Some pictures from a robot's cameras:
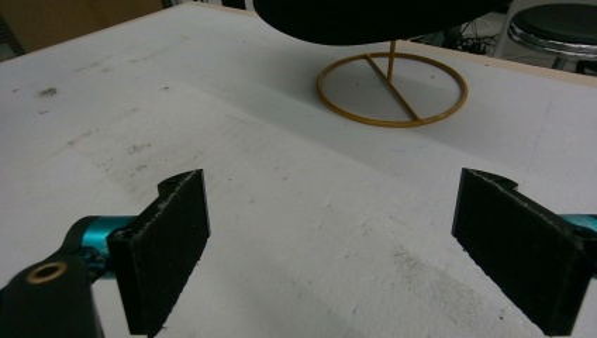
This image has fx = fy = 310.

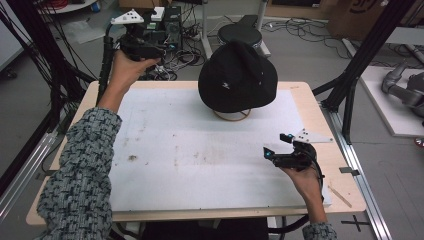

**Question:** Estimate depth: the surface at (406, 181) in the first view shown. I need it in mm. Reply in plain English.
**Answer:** Roughly 233 mm.

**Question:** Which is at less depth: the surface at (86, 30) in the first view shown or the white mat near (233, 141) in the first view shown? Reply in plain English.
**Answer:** The white mat near (233, 141) in the first view shown is closer.

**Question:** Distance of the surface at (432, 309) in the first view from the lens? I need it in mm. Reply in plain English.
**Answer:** Around 162 mm.

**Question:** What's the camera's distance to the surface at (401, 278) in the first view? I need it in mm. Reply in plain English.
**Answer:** Approximately 177 mm.

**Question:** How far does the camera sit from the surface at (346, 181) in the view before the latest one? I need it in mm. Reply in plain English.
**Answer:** Roughly 237 mm from the viewpoint.

